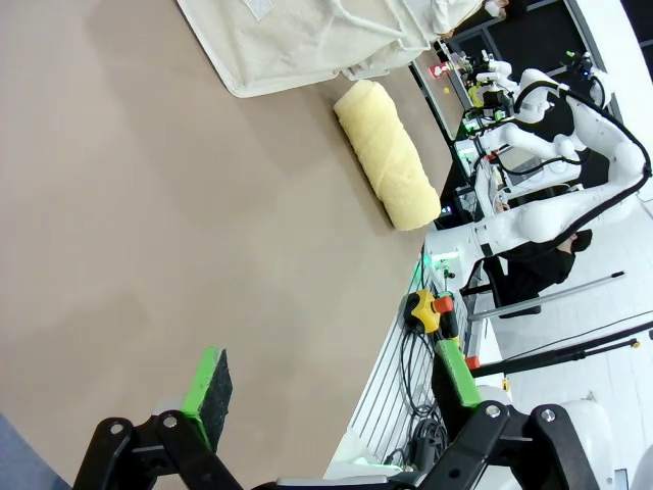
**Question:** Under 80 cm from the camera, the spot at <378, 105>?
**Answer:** Yep.

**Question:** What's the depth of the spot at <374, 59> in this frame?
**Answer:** 56.1 cm.

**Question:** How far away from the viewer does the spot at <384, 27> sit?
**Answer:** 35.7 cm.

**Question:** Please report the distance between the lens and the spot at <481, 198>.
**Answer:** 203.5 cm.

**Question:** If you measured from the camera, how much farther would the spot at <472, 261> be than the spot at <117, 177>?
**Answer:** 81.1 cm.

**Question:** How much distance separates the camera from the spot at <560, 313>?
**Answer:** 257.0 cm.

